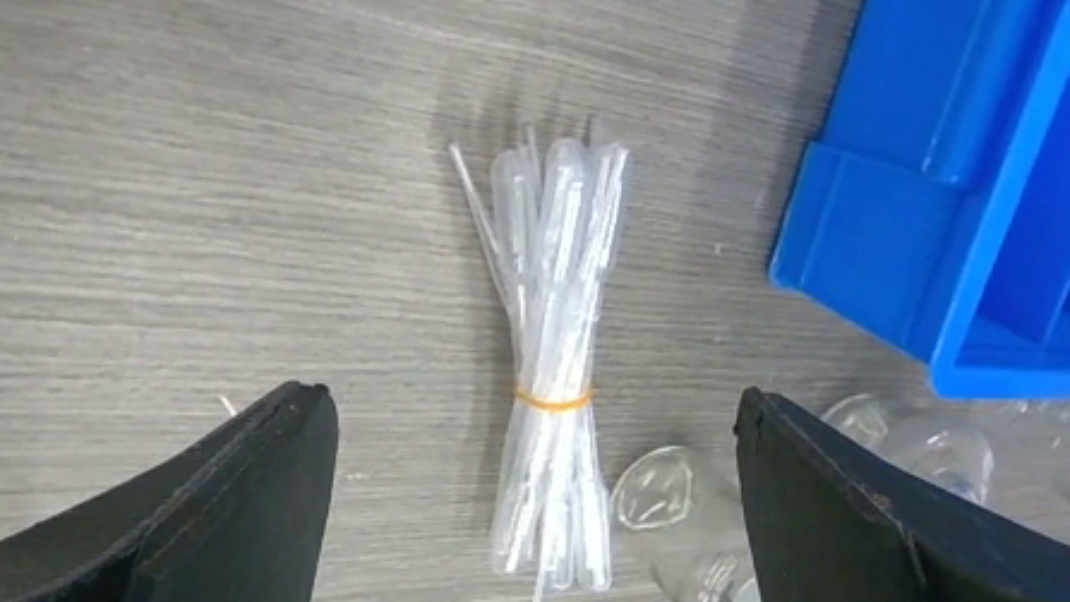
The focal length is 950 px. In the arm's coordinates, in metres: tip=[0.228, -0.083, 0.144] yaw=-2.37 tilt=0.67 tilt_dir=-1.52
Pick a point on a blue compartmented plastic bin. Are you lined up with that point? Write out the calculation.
Blue compartmented plastic bin: at (1056, 193)
Going straight down, the gripper lands at: (311, 192)
Offset right in the image ≈ 0.256 m
Offset up in the image ≈ -0.022 m
Image right, in the arm's axes = (cos(yaw), sin(yaw)) = (cos(-2.37), sin(-2.37)) = (-0.717, -0.697)
Image up, in the arm's axes = (-sin(yaw), cos(yaw)) = (0.697, -0.717)
Move = offset right × image right + offset up × image up = 0.256 × (-0.717, -0.697) + (-0.022) × (0.697, -0.717) = (-0.199, -0.163) m
New position = tip + move = (0.228, -0.083) + (-0.199, -0.163) = (0.029, -0.246) m
Distance to move = √((-0.199)² + (-0.163)²) = 0.257 m
Lined up (within 0.02 m)? 0.257 ≥ 0.02, so no
